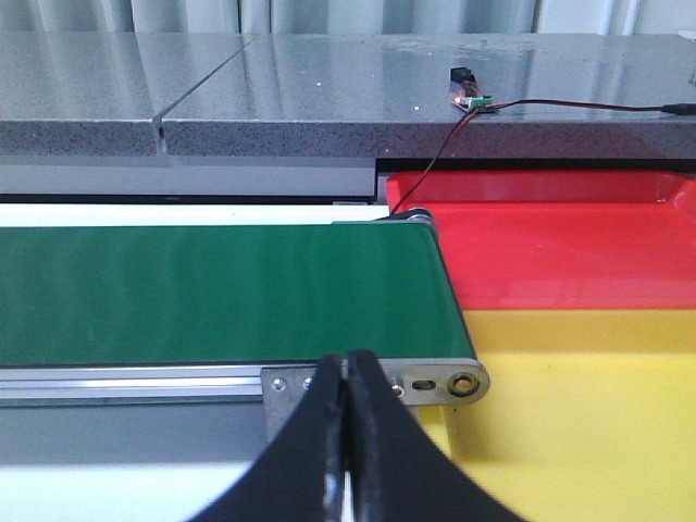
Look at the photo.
> Which one is more in the foreground, the surface at [320, 233] or the surface at [278, 30]? Reply in plain English.
The surface at [320, 233] is closer to the camera.
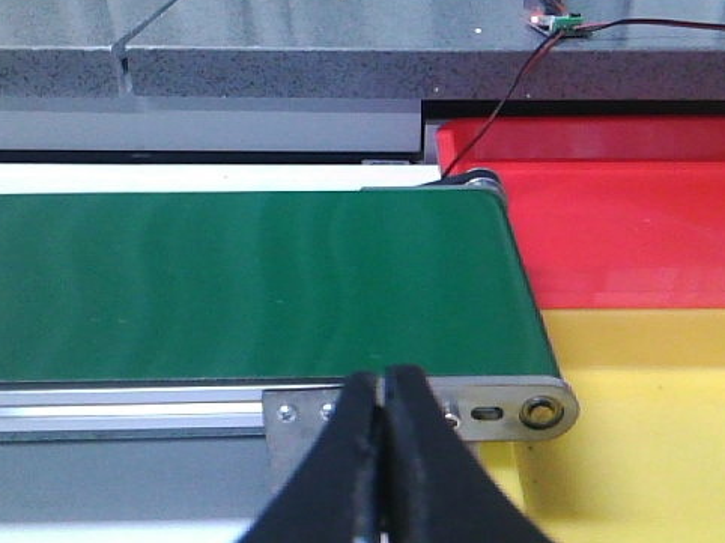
> Which one is more in the foreground, the surface at [182, 309] or the surface at [483, 51]? Reply in plain English.
The surface at [182, 309] is closer to the camera.
